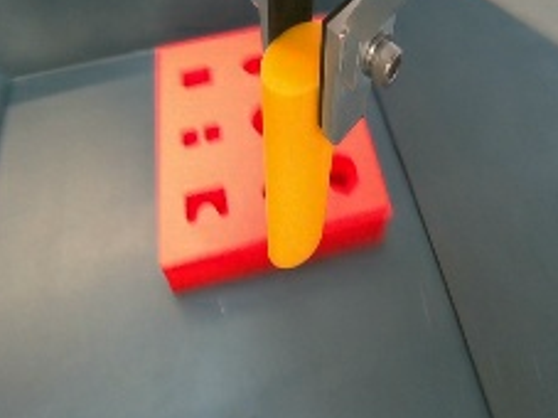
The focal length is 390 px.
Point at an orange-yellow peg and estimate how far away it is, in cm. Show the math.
Position in the image: (296, 153)
Opposite edges: (293, 28), (301, 262)
Size in the image = sqrt((301 - 293)**2 + (262 - 28)**2) = 234 px
Physical size ~ 10.3 cm
Distance from the camera = focal length * physical size / size in the image = 390 * 10.3 / 234 = 17.2 cm
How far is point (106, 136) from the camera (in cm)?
48.3
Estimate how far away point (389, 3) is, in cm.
11.1
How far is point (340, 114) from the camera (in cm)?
13.6
